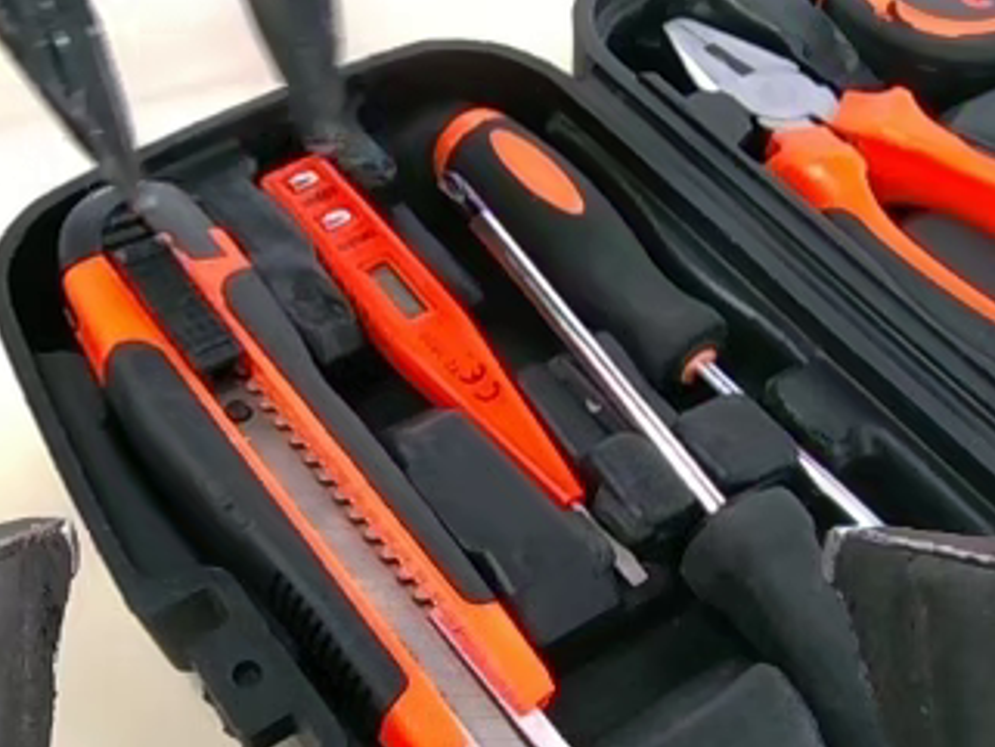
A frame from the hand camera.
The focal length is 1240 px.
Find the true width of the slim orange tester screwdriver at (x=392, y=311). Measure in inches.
0.7
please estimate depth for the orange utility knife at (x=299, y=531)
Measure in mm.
212
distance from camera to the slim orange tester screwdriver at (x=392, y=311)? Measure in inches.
9.8
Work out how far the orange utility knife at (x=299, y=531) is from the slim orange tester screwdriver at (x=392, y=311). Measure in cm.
5.9
